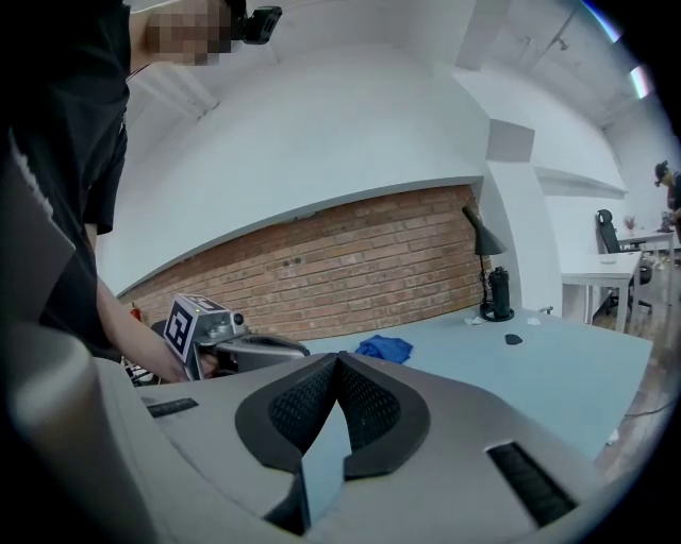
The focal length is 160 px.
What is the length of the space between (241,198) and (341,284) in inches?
27.90

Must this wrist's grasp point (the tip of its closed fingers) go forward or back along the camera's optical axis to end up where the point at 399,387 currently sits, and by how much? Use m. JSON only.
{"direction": "back", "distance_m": 0.045}

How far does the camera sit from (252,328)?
2.886 feet

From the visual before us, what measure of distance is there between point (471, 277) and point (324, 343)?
84.0 centimetres

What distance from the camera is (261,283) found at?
865 millimetres

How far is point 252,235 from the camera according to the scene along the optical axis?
2.846 feet

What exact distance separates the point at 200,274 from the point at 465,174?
1.710m

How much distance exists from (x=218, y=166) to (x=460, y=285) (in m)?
1.585

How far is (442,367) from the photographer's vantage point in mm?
369

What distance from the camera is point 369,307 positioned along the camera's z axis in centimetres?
78.4

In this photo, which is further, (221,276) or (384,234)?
(221,276)

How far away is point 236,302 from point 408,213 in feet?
3.647

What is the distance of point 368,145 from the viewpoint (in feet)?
2.135

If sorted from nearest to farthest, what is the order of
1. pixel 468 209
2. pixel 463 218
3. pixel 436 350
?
pixel 436 350 → pixel 468 209 → pixel 463 218

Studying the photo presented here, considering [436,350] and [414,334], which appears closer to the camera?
[436,350]

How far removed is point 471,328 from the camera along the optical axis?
1.651ft

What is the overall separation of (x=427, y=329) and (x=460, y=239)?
49.5 cm

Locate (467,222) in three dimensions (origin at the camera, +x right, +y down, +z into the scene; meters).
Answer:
(0.673, -0.259, 0.712)

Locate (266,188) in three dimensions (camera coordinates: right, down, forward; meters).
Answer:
(-0.378, -0.417, 0.718)

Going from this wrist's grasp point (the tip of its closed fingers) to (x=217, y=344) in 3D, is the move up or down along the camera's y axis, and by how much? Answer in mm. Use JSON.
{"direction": "down", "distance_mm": 35}

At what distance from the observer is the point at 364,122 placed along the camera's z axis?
652 mm

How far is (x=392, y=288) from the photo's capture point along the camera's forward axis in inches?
30.25

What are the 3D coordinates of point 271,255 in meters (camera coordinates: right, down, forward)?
(-0.387, -0.087, 0.853)

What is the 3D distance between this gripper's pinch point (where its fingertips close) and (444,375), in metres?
0.417

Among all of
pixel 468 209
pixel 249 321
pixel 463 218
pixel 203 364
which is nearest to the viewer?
pixel 203 364

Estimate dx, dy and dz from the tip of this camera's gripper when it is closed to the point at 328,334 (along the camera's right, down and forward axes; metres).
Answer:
(-0.063, 0.281, 0.709)

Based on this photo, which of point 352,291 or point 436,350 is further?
point 352,291
